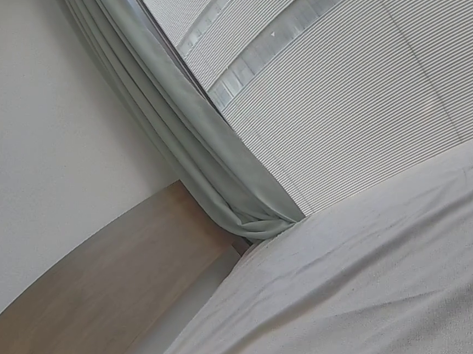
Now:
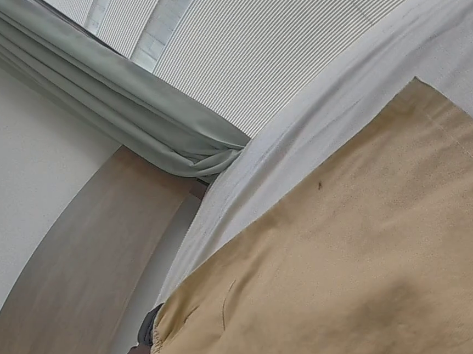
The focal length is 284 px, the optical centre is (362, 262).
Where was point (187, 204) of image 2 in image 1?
[224, 258]
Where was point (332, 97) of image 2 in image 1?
[395, 251]
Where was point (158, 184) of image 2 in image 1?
[202, 231]
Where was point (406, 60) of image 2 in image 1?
out of view
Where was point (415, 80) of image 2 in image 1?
out of view
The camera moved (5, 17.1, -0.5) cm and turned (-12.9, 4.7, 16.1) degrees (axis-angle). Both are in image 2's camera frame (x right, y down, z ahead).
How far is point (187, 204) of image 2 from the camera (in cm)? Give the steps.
Match in image 1: (224, 258)
Lens distortion: too large to triangulate
Depth ≈ 118.7 cm
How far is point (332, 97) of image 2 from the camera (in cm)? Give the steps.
Match in image 1: (395, 251)
Lens distortion: too large to triangulate
Depth ≈ 48.3 cm
